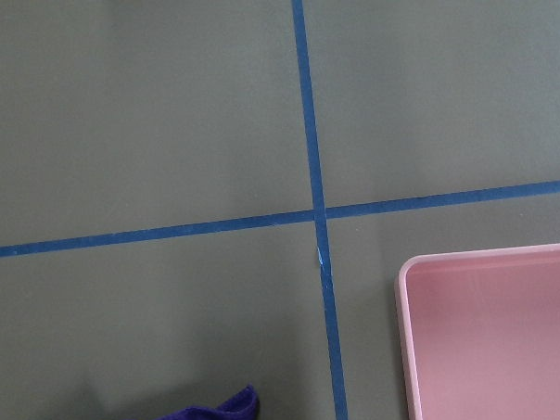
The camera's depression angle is 78 deg.
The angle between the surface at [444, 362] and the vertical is 89 deg.
